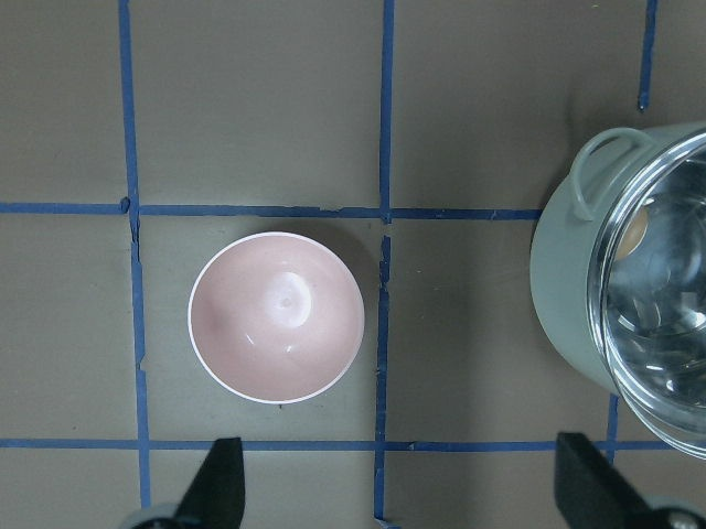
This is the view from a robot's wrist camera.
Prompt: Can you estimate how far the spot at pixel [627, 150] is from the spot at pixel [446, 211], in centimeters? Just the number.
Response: 16.2

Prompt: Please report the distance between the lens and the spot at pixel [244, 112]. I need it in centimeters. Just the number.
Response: 47.2

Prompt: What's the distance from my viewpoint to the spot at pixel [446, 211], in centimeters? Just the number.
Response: 48.9

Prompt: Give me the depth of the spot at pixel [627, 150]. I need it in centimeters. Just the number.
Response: 38.6

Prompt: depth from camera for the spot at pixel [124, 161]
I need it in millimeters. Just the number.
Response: 475

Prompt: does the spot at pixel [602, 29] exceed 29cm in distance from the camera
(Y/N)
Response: Y

